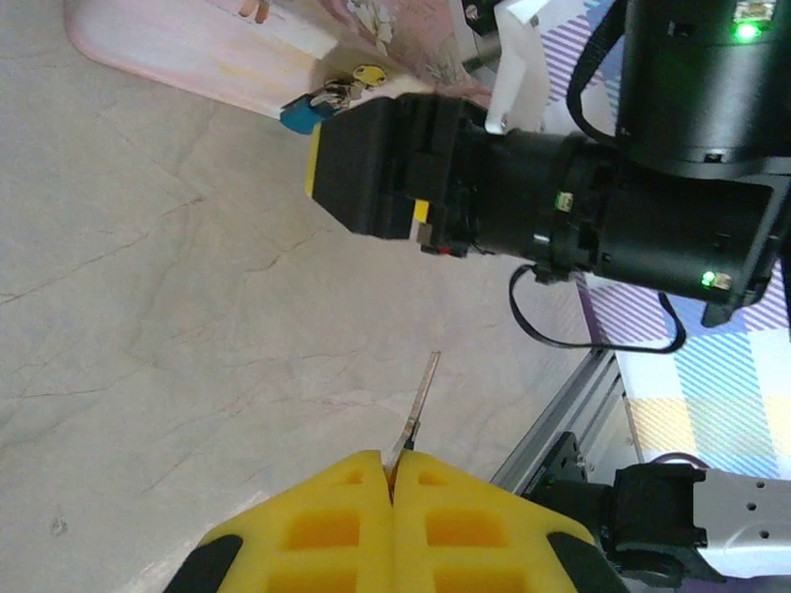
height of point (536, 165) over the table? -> It's 15.9 centimetres up.
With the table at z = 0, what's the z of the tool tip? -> The tips are 17.0 centimetres up.
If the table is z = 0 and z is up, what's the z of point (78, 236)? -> Its height is 0.0 centimetres.
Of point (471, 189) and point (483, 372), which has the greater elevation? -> Point (471, 189) is higher.
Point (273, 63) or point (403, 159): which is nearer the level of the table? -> Point (273, 63) is lower.
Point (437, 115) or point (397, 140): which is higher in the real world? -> It's point (437, 115).
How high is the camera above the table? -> The camera is at 23.7 centimetres.
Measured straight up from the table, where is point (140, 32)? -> Its height is 3.7 centimetres.
